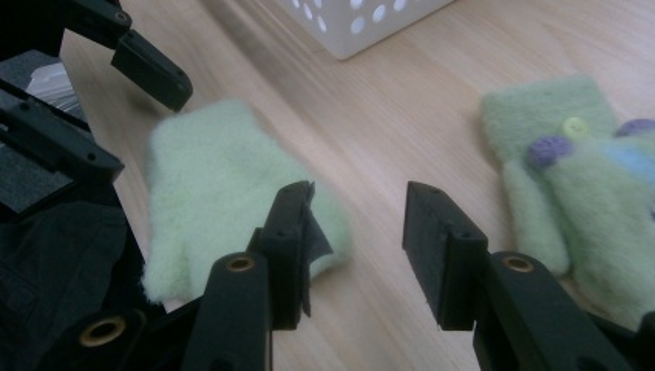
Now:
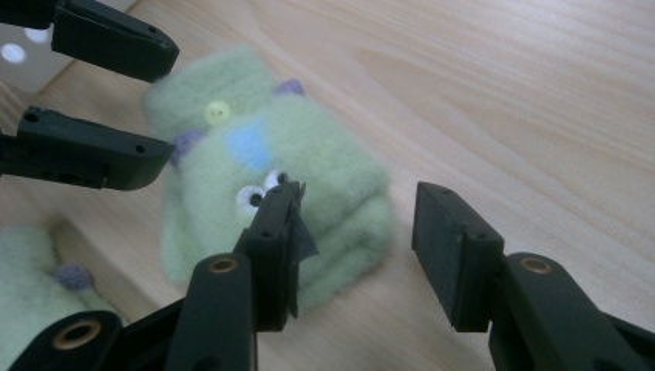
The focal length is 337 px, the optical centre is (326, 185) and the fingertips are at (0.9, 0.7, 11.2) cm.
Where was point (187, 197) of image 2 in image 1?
[581, 194]
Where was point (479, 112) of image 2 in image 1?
out of view
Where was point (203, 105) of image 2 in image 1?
[562, 118]
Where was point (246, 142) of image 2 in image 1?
[638, 163]
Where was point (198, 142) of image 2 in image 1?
[576, 149]
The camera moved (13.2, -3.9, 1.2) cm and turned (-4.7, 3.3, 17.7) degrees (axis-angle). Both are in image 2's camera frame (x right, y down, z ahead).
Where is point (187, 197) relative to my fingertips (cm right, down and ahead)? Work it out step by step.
Same point in image 1: (581, 194)
Lens distortion: small
Corrected for the turn = (581, 194) rotated by (4.7, -3.3, -17.7) degrees = (541, 94)
Disparity in x = 541 − 187 = 354 px
Pixels from centre = 541 − 326 = 215 px
Depth = (focal length × move right − pixels from centre × move ahead) / disparity = (337 × 13.2 − 215 × 1.2) / 354 = (4448.4 − 258) / 354 = 4190.4 / 354 = 11.8 cm
Right of the camera = (x − centre x) × depth / focal length = (187 − 326) × 11.8 / 337 = -4.9 cm
Down from the camera = (y − centre y) × depth / focal length = (197 − 185) × 11.8 / 337 = 0.4 cm
Offset = (right, down, depth) − fingertips = (-4.9, 0.4, 11.8) − (0.9, 0.7, 11.2) = (-5.8, -0.3, 0.6) cm
Between the fingers? no
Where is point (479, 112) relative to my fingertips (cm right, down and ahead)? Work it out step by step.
Same point in image 1: out of view, so can't triangulate
Depth by eye ≈ 13.7 cm
Right of the camera = (x − centre x) × depth / focal length = (479 − 326) × 13.7 / 337 = 6.2 cm
Down from the camera = (y − centre y) × depth / focal length = (112 − 185) × 13.7 / 337 = -3.0 cm
Offset = (right, down, depth) − fingertips = (6.2, -3.0, 13.7) − (0.9, 0.7, 11.2) = (5.3, -3.7, 2.5) cm
Between the fingers? no
